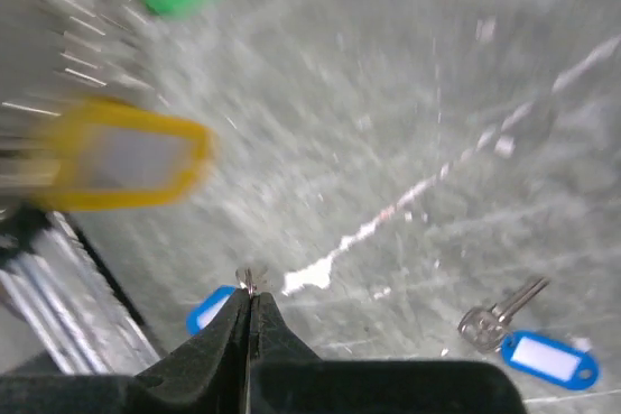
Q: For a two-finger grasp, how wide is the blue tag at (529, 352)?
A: The width of the blue tag at (529, 352) is 2.1 centimetres.
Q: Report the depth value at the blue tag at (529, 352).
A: Looking through the camera, the blue tag at (529, 352) is about 23.4 centimetres away.
